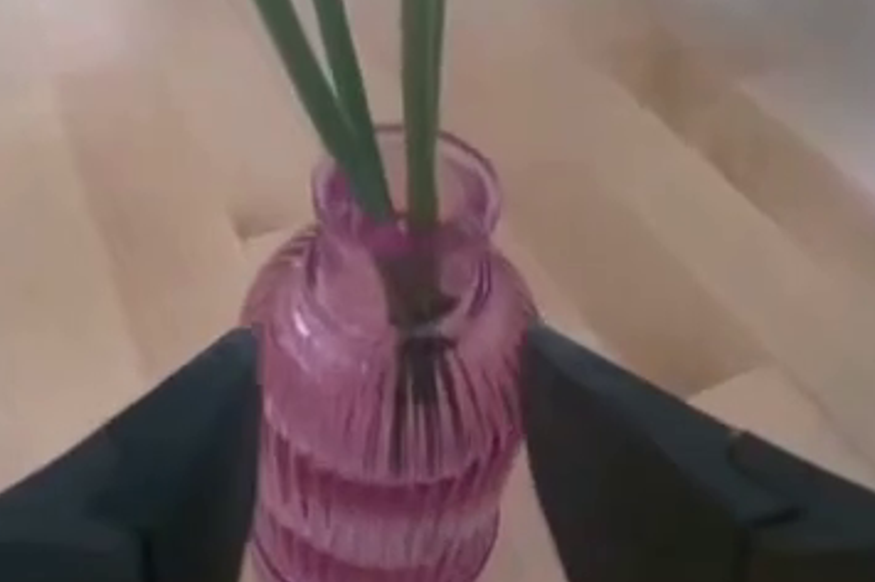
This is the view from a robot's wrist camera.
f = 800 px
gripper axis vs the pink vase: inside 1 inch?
Yes
